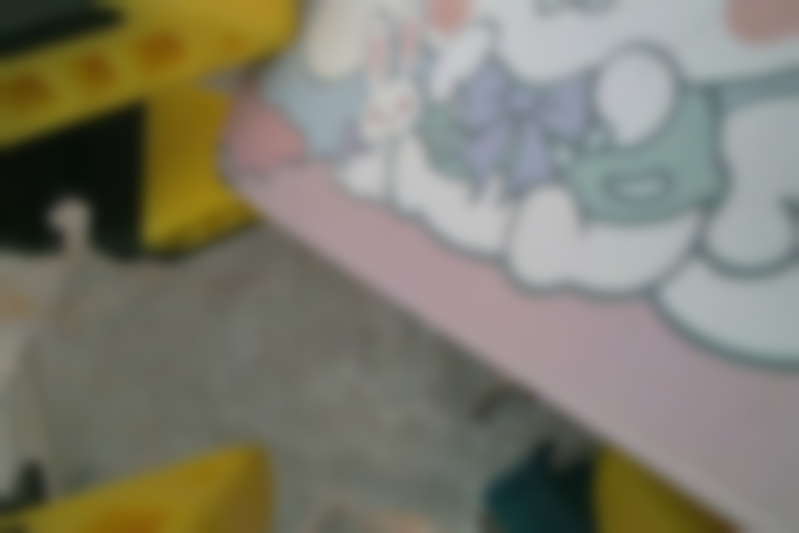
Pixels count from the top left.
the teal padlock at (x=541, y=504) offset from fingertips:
right by 2.2cm, down by 1.6cm and forward by 0.6cm
